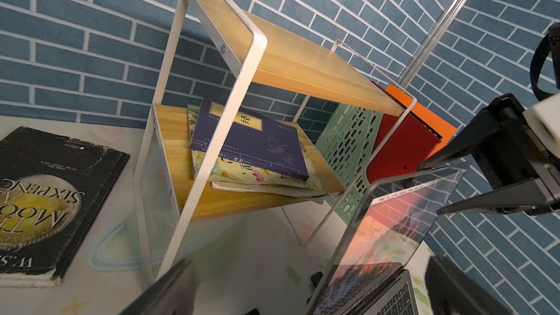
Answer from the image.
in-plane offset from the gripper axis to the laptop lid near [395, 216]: 7.1 cm right, 7.0 cm down.
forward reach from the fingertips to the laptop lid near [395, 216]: 8.9 cm.
